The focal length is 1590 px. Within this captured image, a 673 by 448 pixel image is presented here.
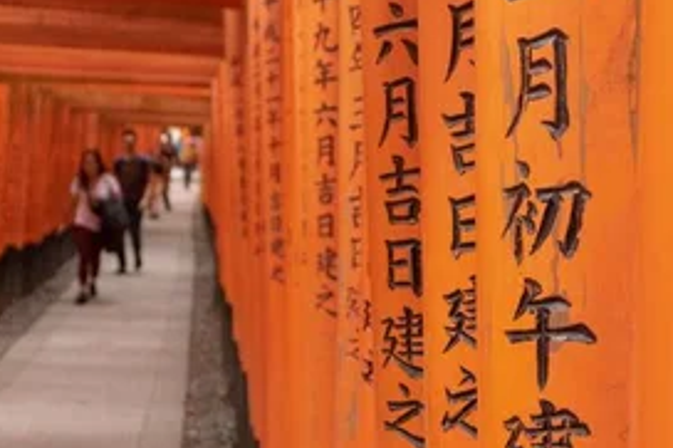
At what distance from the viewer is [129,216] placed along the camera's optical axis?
78.2 ft

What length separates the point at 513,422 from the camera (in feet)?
6.00

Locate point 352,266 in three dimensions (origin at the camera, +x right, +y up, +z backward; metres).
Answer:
(0.03, -0.09, -3.33)

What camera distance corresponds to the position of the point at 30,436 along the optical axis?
1144 centimetres

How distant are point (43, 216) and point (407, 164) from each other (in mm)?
21643

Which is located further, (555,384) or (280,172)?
(280,172)

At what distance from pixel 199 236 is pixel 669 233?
33163mm

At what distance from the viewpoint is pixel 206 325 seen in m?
18.9

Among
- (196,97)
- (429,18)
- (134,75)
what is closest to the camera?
(429,18)

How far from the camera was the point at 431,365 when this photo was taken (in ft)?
7.50

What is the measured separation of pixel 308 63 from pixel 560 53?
2772 mm

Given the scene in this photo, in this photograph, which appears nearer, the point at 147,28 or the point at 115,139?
the point at 147,28

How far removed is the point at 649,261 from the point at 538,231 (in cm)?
50

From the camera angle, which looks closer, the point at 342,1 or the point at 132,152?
the point at 342,1

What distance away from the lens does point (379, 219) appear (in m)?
2.77

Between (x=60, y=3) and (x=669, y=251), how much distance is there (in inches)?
344

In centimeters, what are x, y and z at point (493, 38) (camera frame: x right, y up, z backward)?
(18, 21, -182)

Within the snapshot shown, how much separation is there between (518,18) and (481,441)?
20.8 inches

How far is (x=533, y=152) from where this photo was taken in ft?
5.80

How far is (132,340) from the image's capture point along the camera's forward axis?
1717cm

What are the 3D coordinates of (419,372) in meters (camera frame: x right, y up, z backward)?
(0.14, -0.24, -2.63)

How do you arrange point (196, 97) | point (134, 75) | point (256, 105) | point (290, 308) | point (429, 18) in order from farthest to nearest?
1. point (196, 97)
2. point (134, 75)
3. point (256, 105)
4. point (290, 308)
5. point (429, 18)

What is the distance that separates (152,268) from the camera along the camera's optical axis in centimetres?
2603
